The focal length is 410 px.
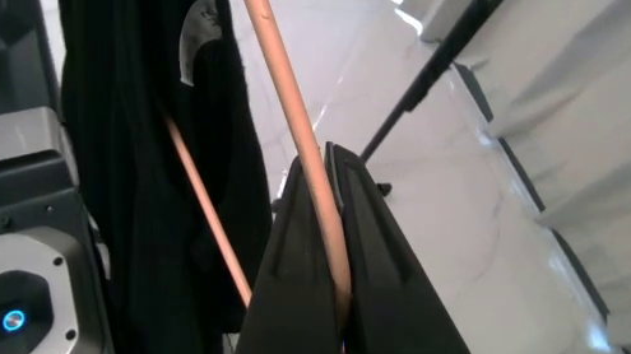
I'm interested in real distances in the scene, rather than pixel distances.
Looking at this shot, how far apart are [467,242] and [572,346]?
439 mm

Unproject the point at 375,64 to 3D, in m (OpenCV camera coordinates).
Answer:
(0.248, -0.473, 1.741)

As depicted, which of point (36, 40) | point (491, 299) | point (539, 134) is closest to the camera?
point (36, 40)

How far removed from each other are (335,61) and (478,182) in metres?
0.723

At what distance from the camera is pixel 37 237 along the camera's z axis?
344mm

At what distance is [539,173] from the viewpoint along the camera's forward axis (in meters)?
1.610

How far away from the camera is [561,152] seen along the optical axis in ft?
5.066

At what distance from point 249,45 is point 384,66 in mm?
577

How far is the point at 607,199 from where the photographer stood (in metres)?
1.391

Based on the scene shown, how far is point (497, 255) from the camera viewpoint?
1440 millimetres

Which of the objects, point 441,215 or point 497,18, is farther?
point 497,18

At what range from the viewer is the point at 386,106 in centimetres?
163.1

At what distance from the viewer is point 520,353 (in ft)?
4.193

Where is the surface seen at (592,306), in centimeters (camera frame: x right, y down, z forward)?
(92.6, 43.4, 144.2)

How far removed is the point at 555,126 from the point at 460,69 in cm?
48.6

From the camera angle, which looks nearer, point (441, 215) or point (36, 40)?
point (36, 40)

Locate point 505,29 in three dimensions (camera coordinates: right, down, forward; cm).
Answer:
(76.4, -59.5, 169.6)

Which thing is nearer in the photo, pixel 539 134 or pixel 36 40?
pixel 36 40

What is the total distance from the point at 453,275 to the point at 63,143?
48.25 inches

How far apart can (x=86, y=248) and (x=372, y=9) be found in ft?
6.033

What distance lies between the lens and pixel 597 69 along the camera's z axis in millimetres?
1375

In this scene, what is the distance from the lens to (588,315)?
4.676 ft

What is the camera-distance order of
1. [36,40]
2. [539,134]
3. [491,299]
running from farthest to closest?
[539,134] → [491,299] → [36,40]
